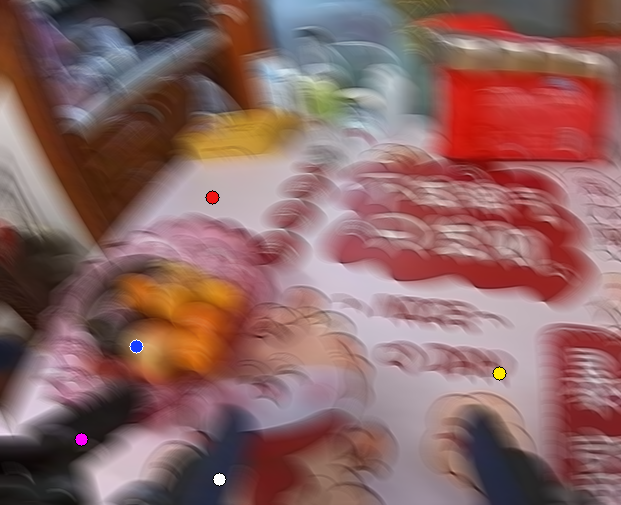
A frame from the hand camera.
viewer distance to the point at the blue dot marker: 36.0 centimeters
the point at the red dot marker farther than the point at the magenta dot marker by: 54.7 centimeters
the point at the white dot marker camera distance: 8.2 centimeters
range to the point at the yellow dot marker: 33.5 centimeters
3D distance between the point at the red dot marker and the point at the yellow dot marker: 50.5 centimeters
